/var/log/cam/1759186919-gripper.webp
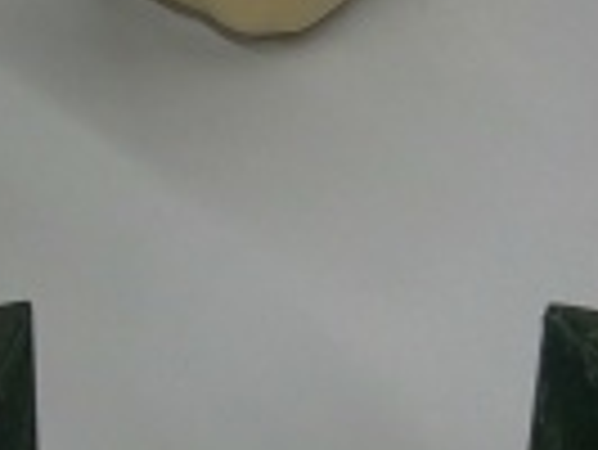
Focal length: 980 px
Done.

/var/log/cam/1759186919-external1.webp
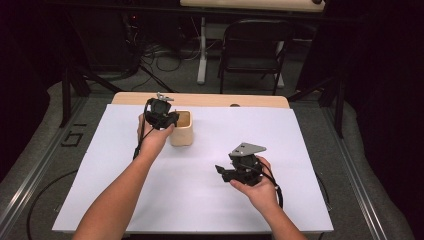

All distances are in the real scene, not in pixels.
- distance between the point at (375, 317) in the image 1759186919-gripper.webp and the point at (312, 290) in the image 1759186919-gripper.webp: 1.6 cm
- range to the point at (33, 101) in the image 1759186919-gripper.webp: 26.9 cm
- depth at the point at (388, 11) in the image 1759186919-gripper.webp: 30.1 cm
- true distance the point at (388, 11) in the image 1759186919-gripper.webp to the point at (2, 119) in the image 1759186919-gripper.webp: 11.8 cm
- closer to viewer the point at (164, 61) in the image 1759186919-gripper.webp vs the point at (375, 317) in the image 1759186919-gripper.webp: the point at (375, 317) in the image 1759186919-gripper.webp
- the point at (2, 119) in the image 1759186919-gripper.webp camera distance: 26.3 cm
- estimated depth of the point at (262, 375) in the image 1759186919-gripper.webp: 21.8 cm
